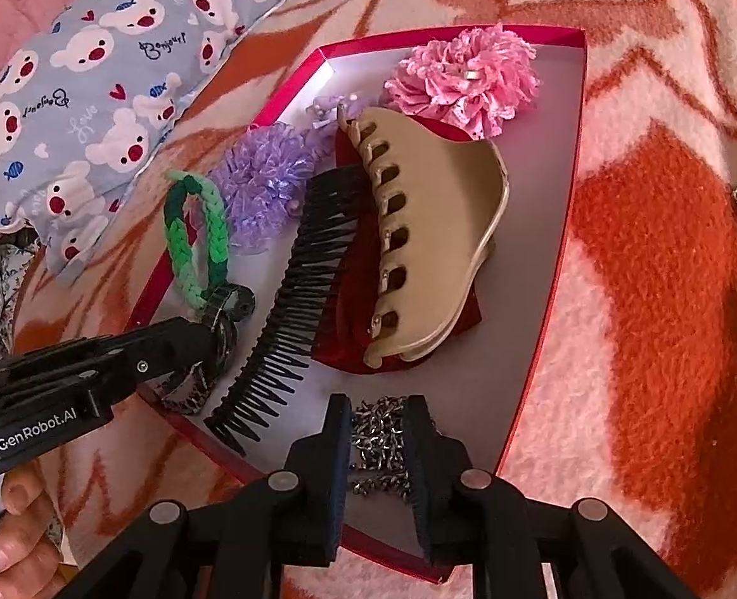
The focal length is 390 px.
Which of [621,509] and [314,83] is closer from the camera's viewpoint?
[621,509]

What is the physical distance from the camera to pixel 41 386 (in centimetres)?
10.0

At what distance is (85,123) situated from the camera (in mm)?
296

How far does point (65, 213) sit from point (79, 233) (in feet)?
0.10

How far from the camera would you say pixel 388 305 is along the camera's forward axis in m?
0.13

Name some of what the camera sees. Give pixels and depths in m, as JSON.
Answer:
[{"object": "fuzzy orange-and-cream blanket", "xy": [678, 283], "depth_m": 0.130}]

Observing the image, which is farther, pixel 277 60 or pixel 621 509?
pixel 277 60

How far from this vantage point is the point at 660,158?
0.15 metres

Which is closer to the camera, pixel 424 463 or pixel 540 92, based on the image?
pixel 424 463

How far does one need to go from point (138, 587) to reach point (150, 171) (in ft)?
1.40

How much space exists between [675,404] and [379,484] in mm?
121

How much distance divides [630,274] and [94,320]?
37.0 cm

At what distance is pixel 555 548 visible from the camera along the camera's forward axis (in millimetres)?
62

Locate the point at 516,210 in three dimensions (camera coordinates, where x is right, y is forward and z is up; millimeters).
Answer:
(66, 162, 40)

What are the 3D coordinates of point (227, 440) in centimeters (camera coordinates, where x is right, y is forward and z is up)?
(-6.3, 15.9, -6.3)

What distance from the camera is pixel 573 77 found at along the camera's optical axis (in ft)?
0.57

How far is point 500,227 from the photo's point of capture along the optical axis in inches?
6.40

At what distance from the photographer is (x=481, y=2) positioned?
0.25 metres
